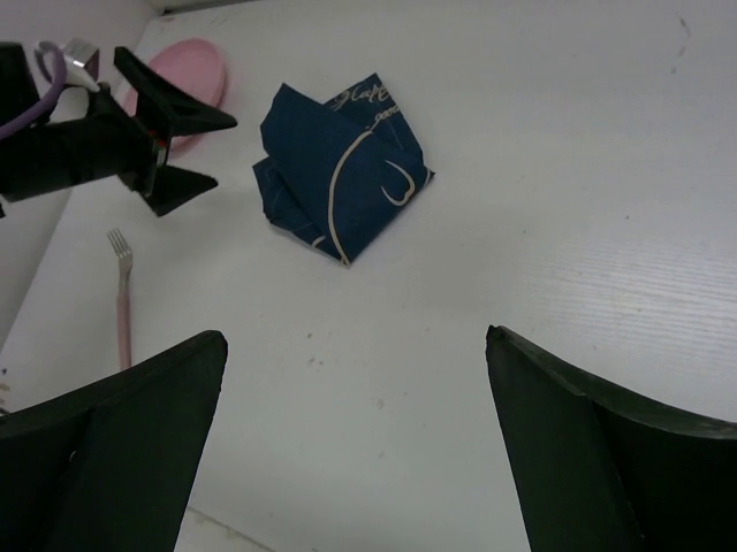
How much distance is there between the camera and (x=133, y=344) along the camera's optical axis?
58.3 centimetres

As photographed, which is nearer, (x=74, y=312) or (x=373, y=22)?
(x=373, y=22)

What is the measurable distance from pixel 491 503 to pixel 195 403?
0.323 metres

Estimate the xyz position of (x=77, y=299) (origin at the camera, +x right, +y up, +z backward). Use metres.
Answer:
(-0.427, -0.030, -0.657)

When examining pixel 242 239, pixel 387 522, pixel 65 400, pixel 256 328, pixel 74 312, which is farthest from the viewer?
pixel 74 312

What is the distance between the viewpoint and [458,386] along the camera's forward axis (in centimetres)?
40.8

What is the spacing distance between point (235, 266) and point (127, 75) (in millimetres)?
229

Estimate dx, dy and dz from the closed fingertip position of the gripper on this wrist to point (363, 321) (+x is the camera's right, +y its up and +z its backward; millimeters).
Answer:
(-2, -24, -316)

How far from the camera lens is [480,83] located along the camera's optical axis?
498 millimetres

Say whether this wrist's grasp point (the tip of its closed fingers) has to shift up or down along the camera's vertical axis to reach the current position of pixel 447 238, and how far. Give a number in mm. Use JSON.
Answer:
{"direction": "up", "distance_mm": 60}

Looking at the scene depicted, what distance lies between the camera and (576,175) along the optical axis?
0.425 m

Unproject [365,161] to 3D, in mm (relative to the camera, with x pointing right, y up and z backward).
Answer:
(-5, 121, -467)

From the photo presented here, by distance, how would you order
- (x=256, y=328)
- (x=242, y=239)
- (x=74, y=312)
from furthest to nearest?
1. (x=74, y=312)
2. (x=242, y=239)
3. (x=256, y=328)

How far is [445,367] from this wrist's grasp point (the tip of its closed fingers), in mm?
286

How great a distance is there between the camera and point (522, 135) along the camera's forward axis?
0.459 meters

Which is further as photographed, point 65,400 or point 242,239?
point 242,239

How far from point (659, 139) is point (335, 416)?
395 mm

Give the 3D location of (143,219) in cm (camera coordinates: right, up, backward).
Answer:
(-32.8, 8.7, -65.3)

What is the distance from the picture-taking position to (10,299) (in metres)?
0.708

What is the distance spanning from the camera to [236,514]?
455 mm

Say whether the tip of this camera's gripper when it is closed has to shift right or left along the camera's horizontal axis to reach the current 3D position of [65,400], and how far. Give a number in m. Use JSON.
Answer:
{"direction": "left", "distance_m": 0.055}

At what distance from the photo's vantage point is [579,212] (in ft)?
1.354

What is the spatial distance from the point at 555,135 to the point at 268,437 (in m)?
0.419

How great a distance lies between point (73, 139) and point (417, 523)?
44.7 cm

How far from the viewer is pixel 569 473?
88 mm

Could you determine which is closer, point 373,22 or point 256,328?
point 256,328

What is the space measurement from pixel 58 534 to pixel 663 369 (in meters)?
0.395
